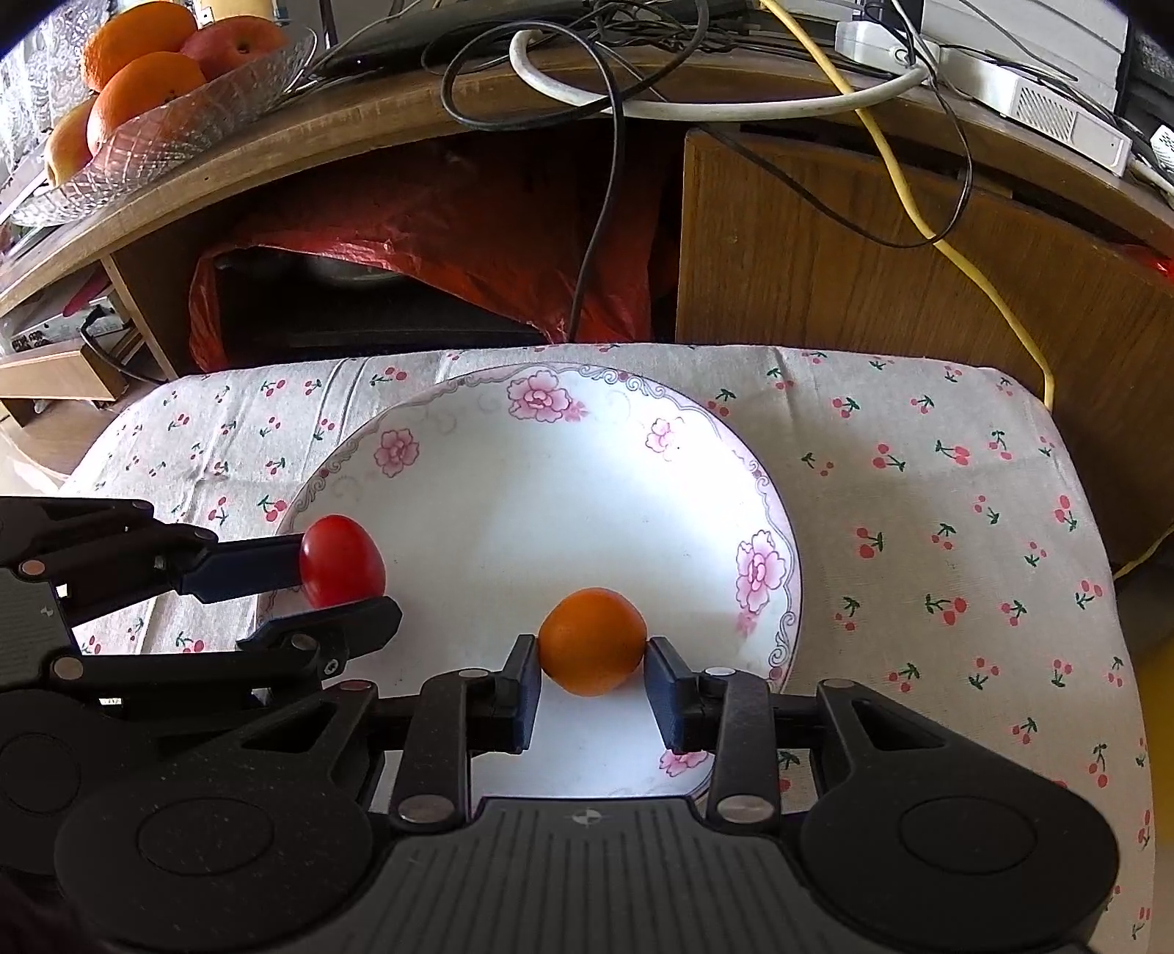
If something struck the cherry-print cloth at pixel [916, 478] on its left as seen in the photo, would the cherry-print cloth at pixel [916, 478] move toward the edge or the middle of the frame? The edge.
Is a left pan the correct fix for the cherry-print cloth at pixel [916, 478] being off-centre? No.
